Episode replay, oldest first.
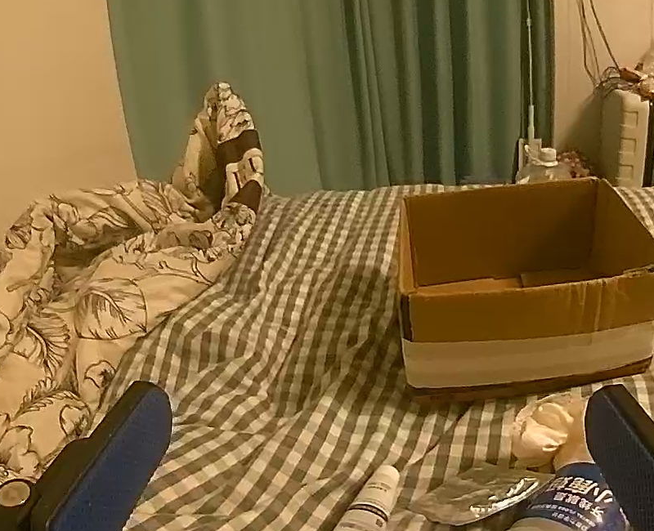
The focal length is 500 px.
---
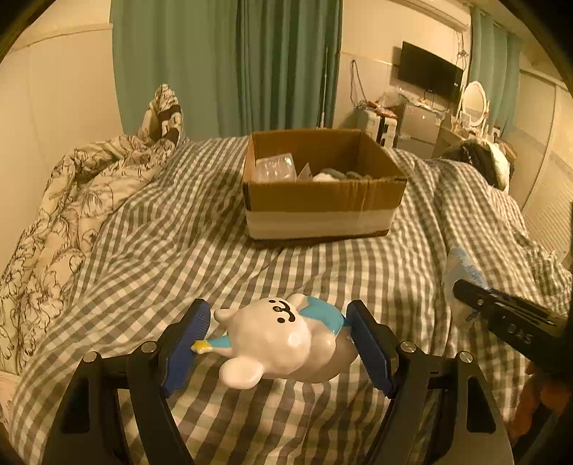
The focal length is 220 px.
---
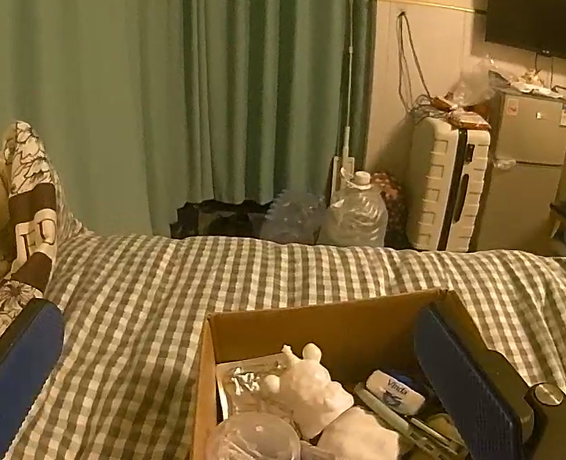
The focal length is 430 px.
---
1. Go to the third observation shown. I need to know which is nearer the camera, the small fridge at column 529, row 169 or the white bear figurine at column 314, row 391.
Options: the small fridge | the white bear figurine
the white bear figurine
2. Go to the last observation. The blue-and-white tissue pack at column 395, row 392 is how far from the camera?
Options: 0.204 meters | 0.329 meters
0.329 meters
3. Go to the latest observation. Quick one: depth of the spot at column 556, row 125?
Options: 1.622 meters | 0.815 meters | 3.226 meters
1.622 meters
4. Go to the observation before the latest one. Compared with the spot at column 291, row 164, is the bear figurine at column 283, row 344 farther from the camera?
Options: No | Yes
No
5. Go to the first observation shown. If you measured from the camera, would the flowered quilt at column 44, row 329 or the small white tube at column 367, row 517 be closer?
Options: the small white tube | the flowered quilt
the small white tube
